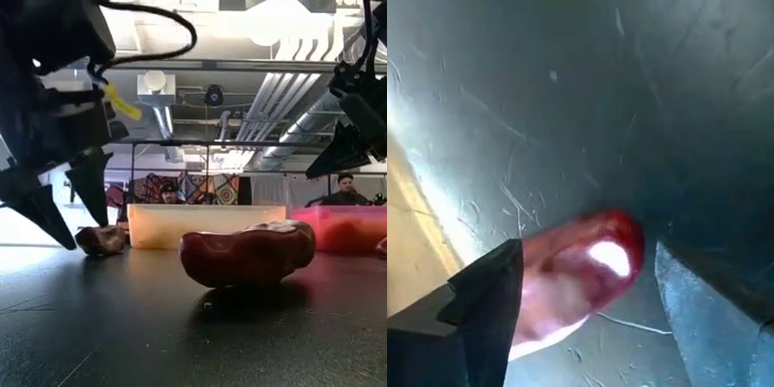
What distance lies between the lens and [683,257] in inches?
3.60

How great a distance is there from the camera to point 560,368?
150mm

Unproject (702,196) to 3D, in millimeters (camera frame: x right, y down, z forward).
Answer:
(37, 1, 108)

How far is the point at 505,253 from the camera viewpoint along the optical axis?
3.62 inches

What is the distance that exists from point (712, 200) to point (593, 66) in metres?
0.057

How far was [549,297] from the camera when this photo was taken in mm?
120

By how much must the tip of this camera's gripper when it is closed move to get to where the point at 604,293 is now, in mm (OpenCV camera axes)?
(4, 14, 7)

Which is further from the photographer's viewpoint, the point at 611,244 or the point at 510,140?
the point at 510,140

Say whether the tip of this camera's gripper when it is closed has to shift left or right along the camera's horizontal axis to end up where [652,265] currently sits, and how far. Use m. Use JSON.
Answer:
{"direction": "right", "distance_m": 0.020}

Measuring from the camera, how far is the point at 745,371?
0.065 m

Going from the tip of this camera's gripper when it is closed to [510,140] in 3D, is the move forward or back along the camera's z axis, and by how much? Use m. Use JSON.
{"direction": "forward", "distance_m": 0.029}

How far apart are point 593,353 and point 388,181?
5.38 inches

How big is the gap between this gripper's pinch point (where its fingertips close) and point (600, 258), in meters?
0.006

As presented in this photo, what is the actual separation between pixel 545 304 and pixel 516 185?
4.9 centimetres

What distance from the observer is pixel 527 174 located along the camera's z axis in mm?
138

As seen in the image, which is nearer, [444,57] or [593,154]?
[593,154]

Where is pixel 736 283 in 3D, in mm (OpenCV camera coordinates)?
(34, 19, 76)

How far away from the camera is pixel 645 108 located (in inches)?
4.37

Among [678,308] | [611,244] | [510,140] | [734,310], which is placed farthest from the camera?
[510,140]

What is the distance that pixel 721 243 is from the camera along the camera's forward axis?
0.355ft

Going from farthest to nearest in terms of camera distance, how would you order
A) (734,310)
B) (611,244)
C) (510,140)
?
(510,140) > (611,244) > (734,310)

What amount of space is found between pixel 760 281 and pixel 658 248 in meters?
0.031

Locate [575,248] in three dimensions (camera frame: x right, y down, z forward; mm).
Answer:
(-2, 19, 118)

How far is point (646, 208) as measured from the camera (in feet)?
0.385

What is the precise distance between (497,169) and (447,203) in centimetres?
3.7

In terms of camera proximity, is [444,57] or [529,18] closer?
[529,18]
